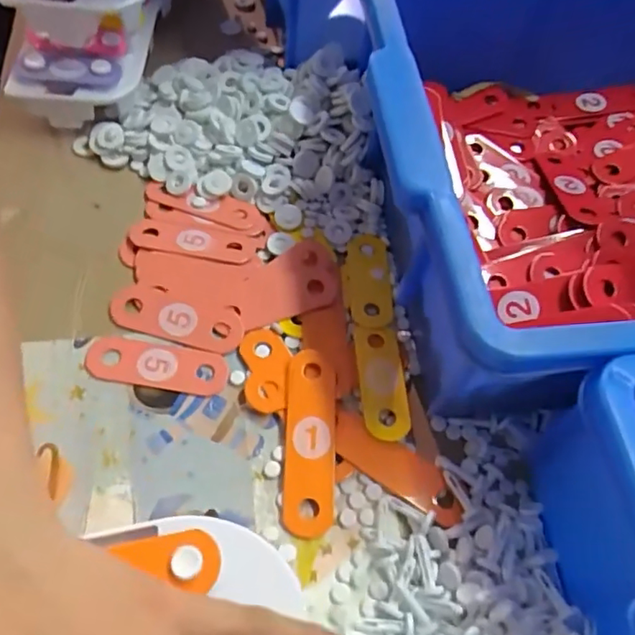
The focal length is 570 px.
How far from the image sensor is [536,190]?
335mm

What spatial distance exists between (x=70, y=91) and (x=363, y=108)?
16.8 cm

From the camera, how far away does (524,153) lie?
35.2cm

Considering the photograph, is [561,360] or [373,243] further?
[373,243]

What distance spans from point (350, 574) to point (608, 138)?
310 millimetres

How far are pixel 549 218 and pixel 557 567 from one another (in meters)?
0.180

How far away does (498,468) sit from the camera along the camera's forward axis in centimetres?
27.0

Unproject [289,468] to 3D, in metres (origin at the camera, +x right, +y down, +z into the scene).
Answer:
(-0.013, 0.069, 0.259)

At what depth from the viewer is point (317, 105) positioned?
0.343 meters

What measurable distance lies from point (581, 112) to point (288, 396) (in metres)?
0.282

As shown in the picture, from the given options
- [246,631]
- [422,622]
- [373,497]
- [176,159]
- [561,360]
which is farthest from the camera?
[176,159]

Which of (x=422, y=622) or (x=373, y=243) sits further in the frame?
(x=373, y=243)

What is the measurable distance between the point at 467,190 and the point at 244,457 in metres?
0.194

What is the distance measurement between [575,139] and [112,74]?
286 mm

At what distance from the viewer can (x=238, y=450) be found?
0.265m

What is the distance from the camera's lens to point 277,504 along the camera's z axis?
25.3cm

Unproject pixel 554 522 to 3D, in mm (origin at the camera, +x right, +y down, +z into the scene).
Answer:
(103, 89, 246)

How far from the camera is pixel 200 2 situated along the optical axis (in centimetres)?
41.6

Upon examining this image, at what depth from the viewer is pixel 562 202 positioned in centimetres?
32.2

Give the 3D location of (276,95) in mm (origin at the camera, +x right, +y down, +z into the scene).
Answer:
(-25, -135, 345)

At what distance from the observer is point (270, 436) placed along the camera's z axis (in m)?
0.270

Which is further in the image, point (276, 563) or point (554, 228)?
point (554, 228)

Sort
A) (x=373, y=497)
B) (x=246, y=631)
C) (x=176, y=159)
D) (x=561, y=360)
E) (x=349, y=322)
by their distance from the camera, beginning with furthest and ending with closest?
1. (x=176, y=159)
2. (x=349, y=322)
3. (x=373, y=497)
4. (x=561, y=360)
5. (x=246, y=631)
